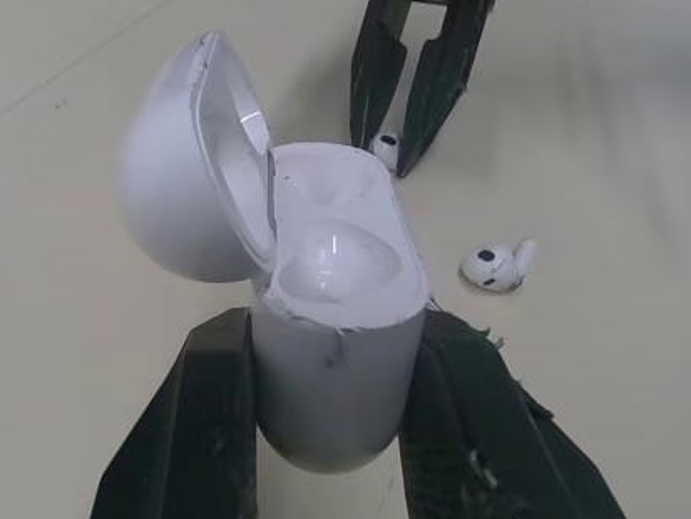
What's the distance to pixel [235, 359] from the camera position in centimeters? Depth: 7.4 centimeters.
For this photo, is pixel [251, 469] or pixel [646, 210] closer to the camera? Pretty sure it's pixel [251, 469].
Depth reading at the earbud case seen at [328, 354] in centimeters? It's roughly 7.3 centimeters from the lens.
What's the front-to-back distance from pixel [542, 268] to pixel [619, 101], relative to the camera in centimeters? Depth difference is 10.3 centimeters.
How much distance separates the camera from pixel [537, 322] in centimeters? Looks like 21.5 centimeters.
